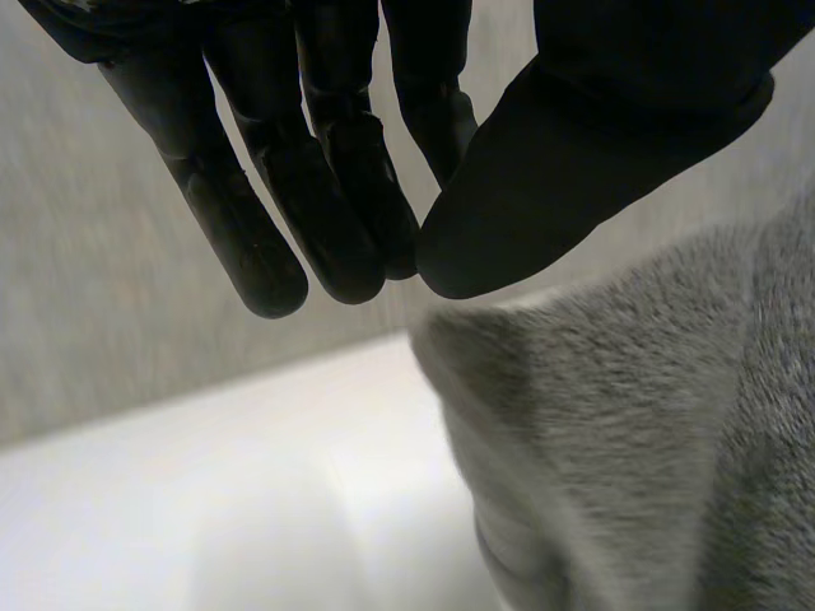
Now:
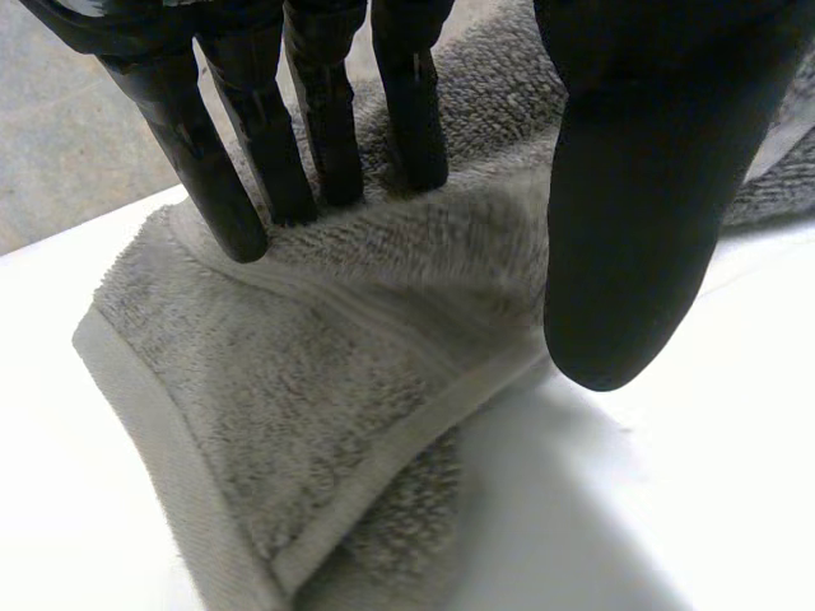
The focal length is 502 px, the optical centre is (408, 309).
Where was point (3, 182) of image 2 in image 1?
[27, 388]
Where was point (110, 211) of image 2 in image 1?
[115, 417]
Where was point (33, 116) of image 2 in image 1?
[72, 337]
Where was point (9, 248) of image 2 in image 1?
[13, 444]
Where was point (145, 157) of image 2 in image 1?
[159, 373]
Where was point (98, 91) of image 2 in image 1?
[133, 320]
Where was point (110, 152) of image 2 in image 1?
[129, 368]
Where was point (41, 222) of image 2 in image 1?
[50, 422]
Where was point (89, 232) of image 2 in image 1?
[93, 440]
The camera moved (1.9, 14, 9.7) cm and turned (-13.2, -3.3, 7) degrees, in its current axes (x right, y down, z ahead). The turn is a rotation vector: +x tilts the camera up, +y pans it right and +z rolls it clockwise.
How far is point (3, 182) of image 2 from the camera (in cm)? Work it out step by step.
In image 1: (27, 388)
Lens distortion: small
Corrected for the turn = (27, 388) rotated by (13.2, 3.3, -7) degrees = (82, 313)
Shift in y = 313 - 182 = 131 px
Pixels from centre = 313 - 309 = 4 px
Depth = (focal length * move down - pixels from centre * move ahead) / shift = (502 * 14 - 4 * 9.7) / 131 = (7028 - 38.8) / 131 = 6989.2 / 131 = 53.4 cm
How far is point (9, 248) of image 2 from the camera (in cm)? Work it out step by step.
In image 1: (13, 444)
Lens distortion: small
Corrected for the turn = (13, 444) rotated by (13.2, 3.3, -7) degrees = (84, 364)
Shift in y = 364 - 248 = 116 px
Pixels from centre = 364 - 309 = 55 px
Depth = (focal length * move down - pixels from centre * move ahead) / shift = (502 * 14 - 55 * 9.7) / 116 = (7028 - 533.5) / 116 = 6494.5 / 116 = 56.0 cm
